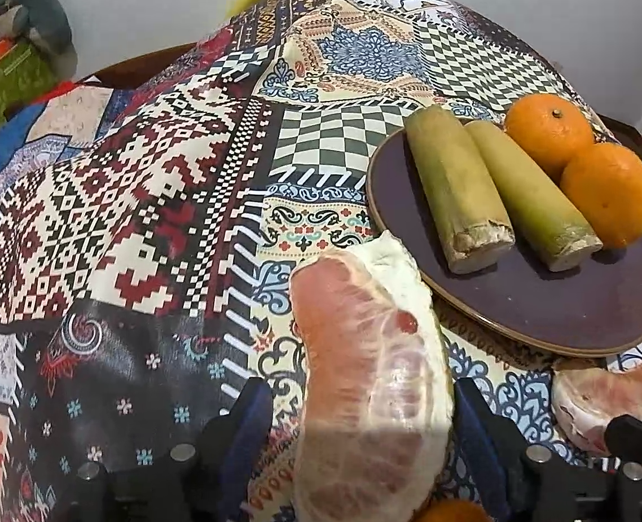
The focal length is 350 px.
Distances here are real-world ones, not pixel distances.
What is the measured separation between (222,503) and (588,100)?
86.24 inches

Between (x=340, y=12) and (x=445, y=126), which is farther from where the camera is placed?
(x=340, y=12)

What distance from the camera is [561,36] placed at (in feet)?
3.491

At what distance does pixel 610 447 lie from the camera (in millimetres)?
82

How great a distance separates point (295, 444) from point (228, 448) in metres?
0.040

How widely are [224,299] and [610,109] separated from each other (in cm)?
230.8

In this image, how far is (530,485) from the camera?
56 millimetres

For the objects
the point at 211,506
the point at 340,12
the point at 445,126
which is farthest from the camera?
the point at 340,12

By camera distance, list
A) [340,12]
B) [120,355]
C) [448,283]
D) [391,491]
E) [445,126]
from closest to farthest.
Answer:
1. [391,491]
2. [120,355]
3. [448,283]
4. [445,126]
5. [340,12]

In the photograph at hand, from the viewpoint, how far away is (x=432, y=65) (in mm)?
337

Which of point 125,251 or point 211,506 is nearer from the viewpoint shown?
point 211,506

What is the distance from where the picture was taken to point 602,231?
0.475 ft

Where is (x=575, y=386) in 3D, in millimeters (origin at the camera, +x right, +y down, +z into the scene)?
(108, 52, 112)

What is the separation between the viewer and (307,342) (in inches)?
5.00

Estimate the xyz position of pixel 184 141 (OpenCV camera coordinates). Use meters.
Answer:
(-0.079, -0.069, 0.181)

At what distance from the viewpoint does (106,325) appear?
0.118 m

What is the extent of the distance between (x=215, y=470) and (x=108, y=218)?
14.4 centimetres

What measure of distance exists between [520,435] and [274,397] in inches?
3.30

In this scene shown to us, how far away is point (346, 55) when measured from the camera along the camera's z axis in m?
0.317

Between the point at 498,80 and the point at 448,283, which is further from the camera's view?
the point at 498,80

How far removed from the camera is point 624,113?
53.69 inches

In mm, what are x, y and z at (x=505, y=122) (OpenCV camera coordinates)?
(121, -98, 199)

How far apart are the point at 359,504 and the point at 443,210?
12.3cm
